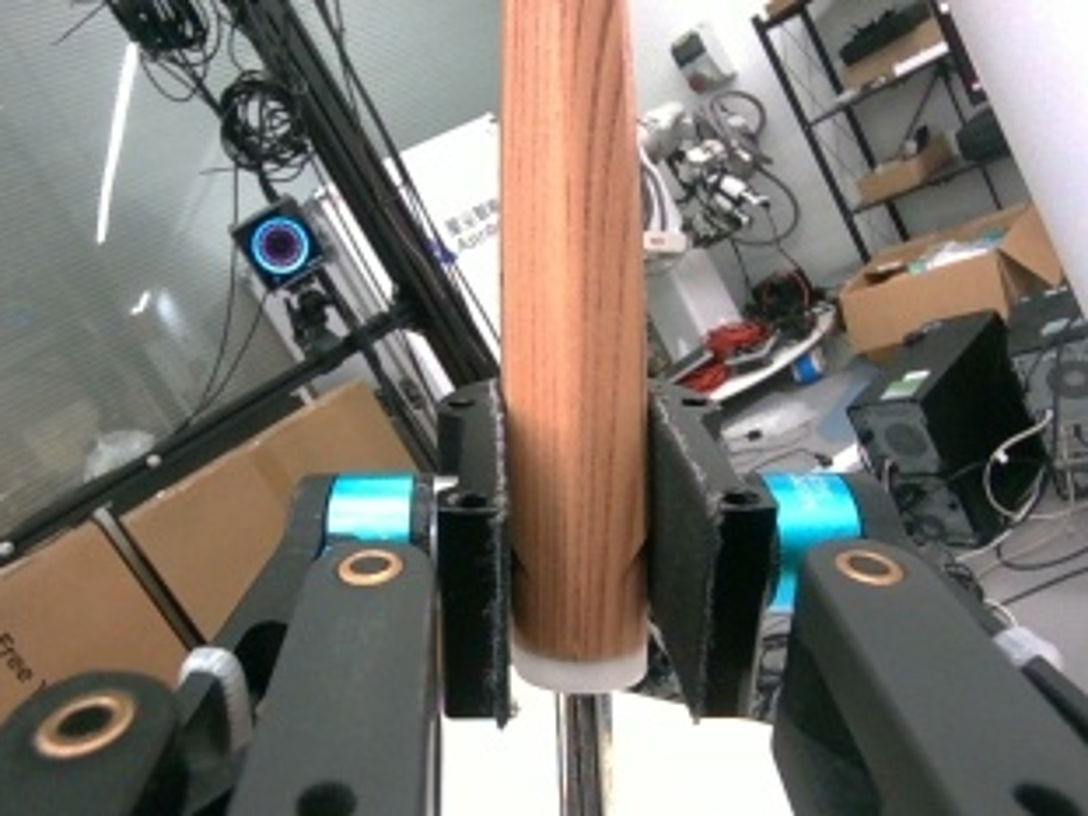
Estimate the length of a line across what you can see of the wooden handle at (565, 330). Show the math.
Real span ≈ 1.8 cm
Edges: (502, 330), (641, 330)
Span in pixels = 641 - 502 = 139 px
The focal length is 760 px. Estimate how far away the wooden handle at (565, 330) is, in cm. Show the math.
Distance = focal length · real span / span in pixels = 760 · 1.8 / 139 = 9.8 cm
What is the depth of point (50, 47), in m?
2.579
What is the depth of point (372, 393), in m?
2.272
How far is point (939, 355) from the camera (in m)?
1.579
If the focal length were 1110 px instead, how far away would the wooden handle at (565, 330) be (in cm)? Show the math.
Distance = focal length · real span / span in pixels = 1110 · 1.8 / 139 = 14.4 cm
